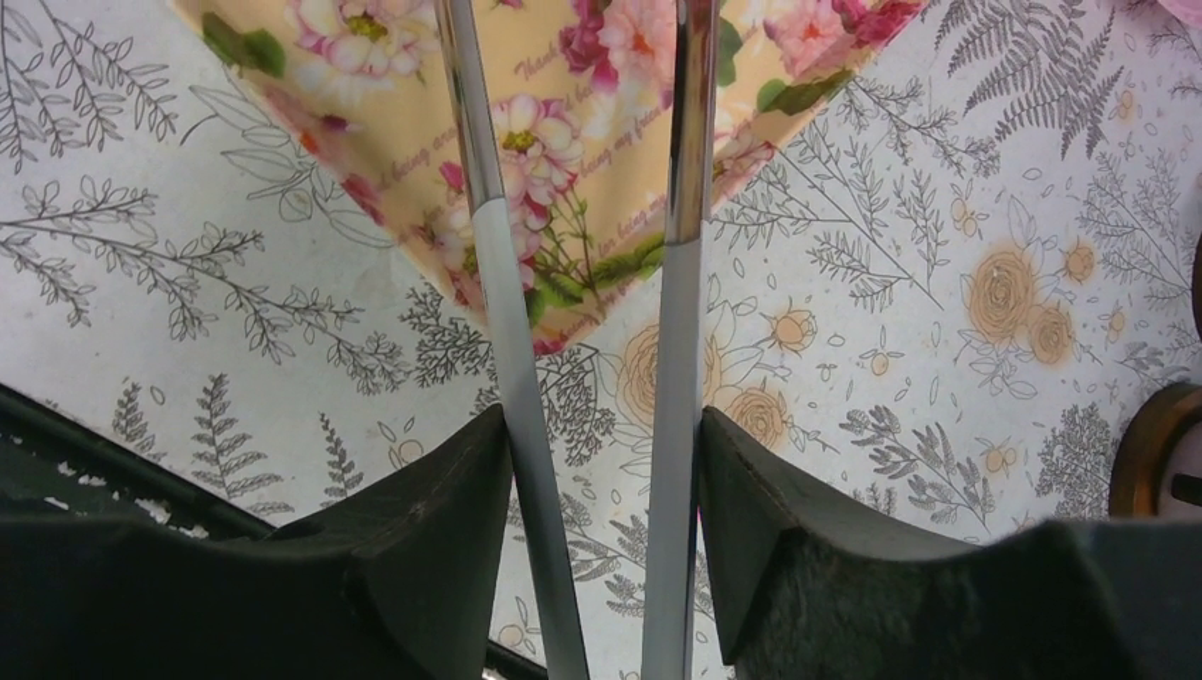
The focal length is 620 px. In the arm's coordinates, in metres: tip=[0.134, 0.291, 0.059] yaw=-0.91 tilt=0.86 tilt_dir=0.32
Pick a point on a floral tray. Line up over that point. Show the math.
Floral tray: at (336, 60)
Spot straight below the gripper: (544, 390)
Error right in the image ≈ -0.059 m
Error up in the image ≈ 0.095 m
Image right, in the arm's axes = (cos(yaw), sin(yaw)) = (cos(-0.91), sin(-0.91)) = (0.614, -0.790)
Image up, in the arm's axes = (-sin(yaw), cos(yaw)) = (0.790, 0.614)
Move = error right * image right + error up * image up = -0.059 * (0.614, -0.790) + 0.095 * (0.790, 0.614) = (0.039, 0.105) m
Goal = tip + move = (0.134, 0.291) + (0.039, 0.105) = (0.173, 0.396) m
Length of the move = sqrt(0.039^2 + 0.105^2) = 0.112 m
Already lined up (within 0.02 m)? 0.112 >= 0.02, so no
